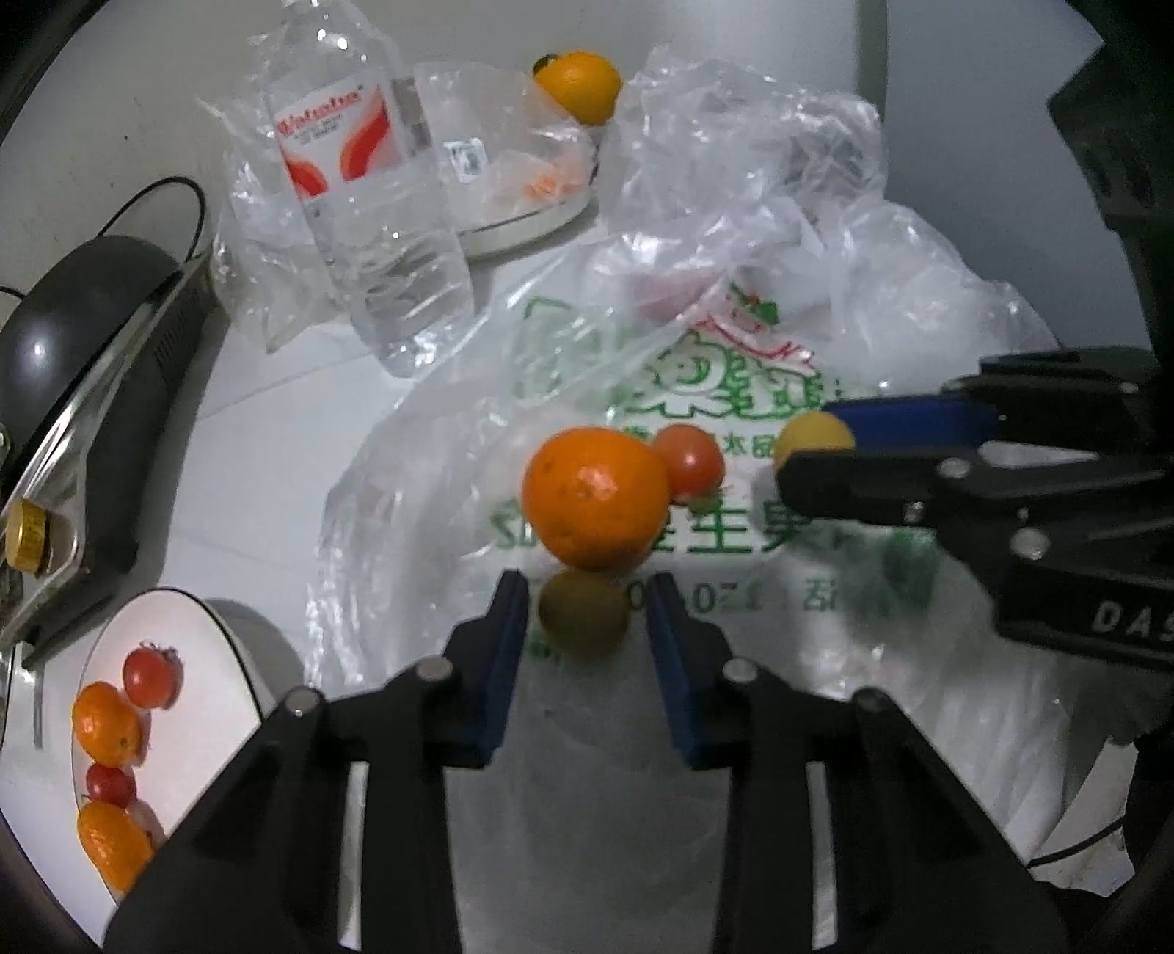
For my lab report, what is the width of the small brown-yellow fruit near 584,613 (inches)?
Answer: About 1.0 in.
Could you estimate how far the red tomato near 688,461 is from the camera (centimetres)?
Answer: About 13.9 cm.
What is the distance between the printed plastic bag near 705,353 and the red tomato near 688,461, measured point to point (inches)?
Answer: About 3.1 in.
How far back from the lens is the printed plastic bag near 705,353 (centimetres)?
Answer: About 19.5 cm.
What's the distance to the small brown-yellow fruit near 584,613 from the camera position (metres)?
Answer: About 0.117 m.
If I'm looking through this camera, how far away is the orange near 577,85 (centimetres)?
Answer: About 31.2 cm.
